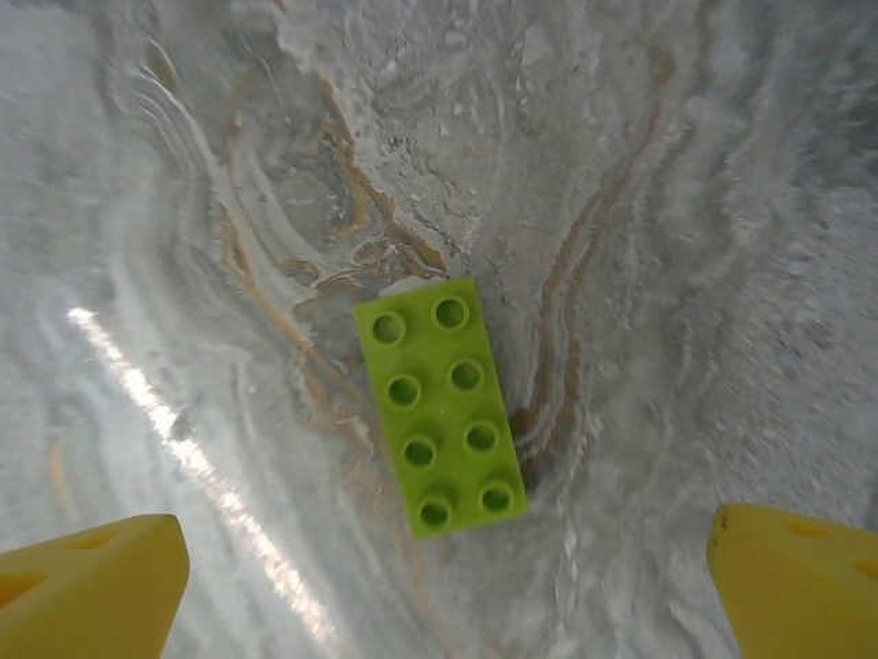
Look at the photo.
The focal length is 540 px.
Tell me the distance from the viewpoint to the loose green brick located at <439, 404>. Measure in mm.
Somewhere near 136 mm.
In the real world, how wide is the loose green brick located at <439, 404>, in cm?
It measures about 3.1 cm.
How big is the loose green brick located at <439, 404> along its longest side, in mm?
I'd guess 63 mm.
